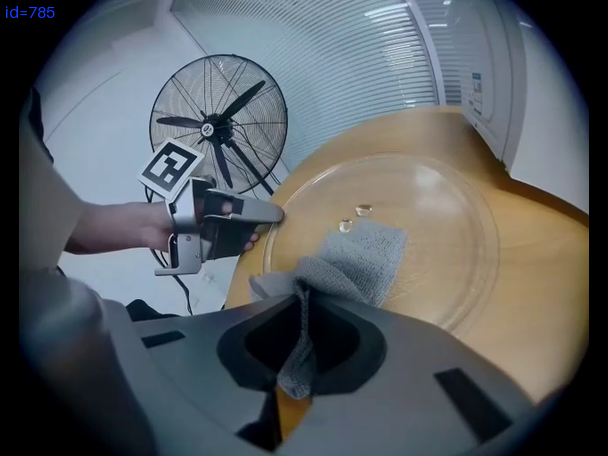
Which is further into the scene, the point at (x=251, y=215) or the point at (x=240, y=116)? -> point at (x=240, y=116)
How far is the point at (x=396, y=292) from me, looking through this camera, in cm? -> 10.1
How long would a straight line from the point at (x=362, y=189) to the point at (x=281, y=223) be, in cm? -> 12.7
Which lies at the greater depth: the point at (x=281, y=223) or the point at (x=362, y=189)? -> point at (x=281, y=223)
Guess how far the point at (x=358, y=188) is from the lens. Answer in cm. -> 17.1
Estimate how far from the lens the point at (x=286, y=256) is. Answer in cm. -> 16.2
